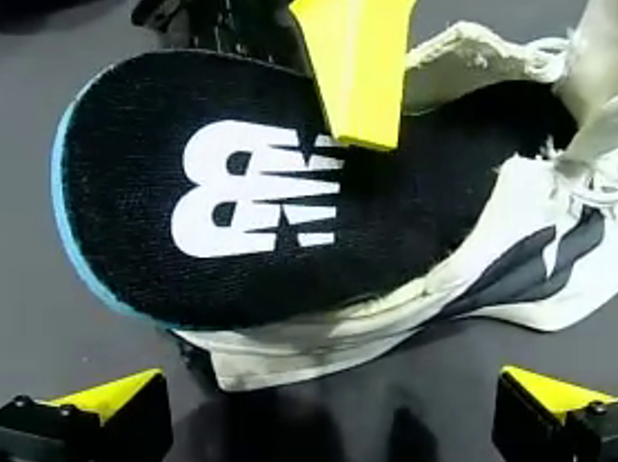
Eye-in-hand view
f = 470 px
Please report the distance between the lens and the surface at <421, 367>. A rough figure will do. 203 mm.
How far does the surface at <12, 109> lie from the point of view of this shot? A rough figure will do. 268 mm.
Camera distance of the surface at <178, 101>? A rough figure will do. 77 mm.
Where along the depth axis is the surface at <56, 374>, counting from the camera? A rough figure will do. 204 mm.
